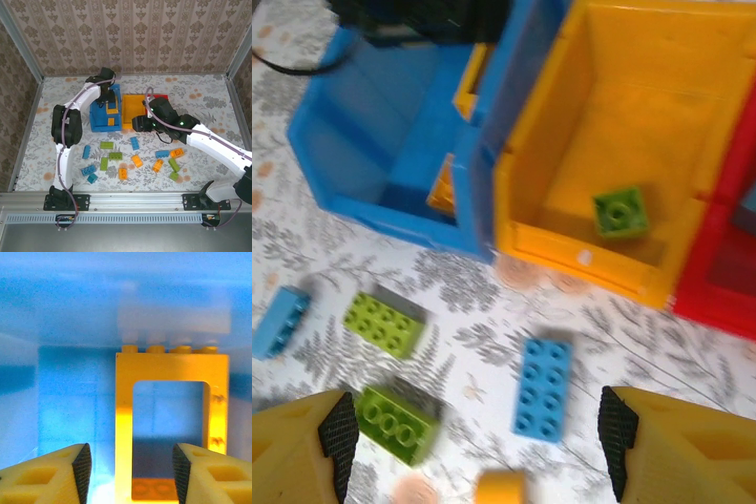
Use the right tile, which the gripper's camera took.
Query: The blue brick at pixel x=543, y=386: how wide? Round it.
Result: ~3 cm
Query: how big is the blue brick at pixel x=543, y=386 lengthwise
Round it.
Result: ~6 cm
